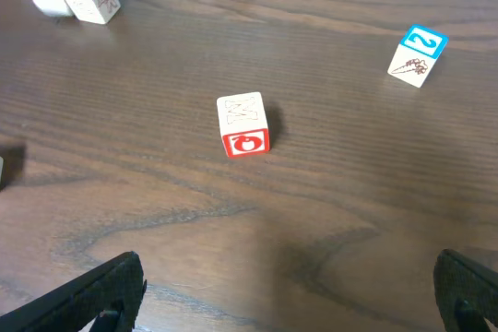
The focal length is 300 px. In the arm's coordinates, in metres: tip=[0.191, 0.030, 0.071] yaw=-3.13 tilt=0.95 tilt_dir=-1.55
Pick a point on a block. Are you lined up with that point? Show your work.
Block: pixel (422, 44)
Where the gripper would land if lowered vertically: (284, 301)
Error right in the image ~ 0.102 m
Error up in the image ~ 0.173 m
Image right, in the arm's axes = (cos(yaw), sin(yaw)) = (cos(-3.13), sin(-3.13)) = (-1.000, -0.012)
Image up, in the arm's axes = (-sin(yaw), cos(yaw)) = (0.012, -1.000)
Move = error right * image right + error up * image up = 0.102 * (-1.000, -0.012) + 0.173 * (0.012, -1.000) = (-0.100, -0.174) m
Target = tip + move = (0.191, 0.030) + (-0.100, -0.174) = (0.091, -0.144) m
Distance to move = sqrt((-0.100)**2 + (-0.174)**2) = 0.201 m
Lined up (within 0.02 m)? 0.201 >= 0.02, so no
